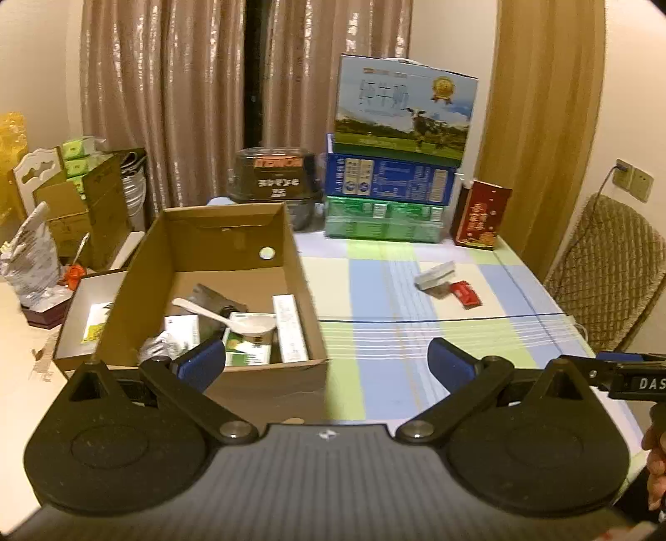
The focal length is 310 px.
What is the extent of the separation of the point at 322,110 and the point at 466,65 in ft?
2.797

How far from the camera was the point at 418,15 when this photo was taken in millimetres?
1069

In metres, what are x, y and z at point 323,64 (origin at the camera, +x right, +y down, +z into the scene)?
(-0.018, -1.009, 1.337)

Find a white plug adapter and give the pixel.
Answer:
[435, 276]

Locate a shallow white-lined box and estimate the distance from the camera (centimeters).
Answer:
[79, 316], 67.7 centimeters

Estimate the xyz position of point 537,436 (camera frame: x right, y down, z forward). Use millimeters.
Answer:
(45, 37, 48)

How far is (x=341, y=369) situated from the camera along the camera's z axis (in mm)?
398

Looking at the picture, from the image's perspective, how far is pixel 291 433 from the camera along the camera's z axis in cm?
5.9

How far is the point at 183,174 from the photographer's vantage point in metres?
1.552

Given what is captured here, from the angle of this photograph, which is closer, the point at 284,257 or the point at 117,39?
the point at 284,257

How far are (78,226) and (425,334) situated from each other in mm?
1176

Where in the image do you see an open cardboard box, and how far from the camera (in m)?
(308, 366), 0.241 m

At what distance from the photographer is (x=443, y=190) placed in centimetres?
63.4

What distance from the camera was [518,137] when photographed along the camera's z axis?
2.478ft

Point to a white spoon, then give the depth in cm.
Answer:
(233, 318), 37.7 cm

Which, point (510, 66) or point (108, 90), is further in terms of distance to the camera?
point (108, 90)

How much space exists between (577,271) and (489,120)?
1.968 feet

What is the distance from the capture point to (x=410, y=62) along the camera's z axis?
484mm

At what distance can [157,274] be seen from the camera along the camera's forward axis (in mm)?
429

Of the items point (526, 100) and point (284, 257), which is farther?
point (526, 100)

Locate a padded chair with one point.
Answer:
(612, 271)

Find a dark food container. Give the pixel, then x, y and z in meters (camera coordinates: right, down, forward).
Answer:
(275, 181), at (-0.106, -0.170, 0.614)

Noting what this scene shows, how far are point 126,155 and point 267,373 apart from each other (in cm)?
153.1
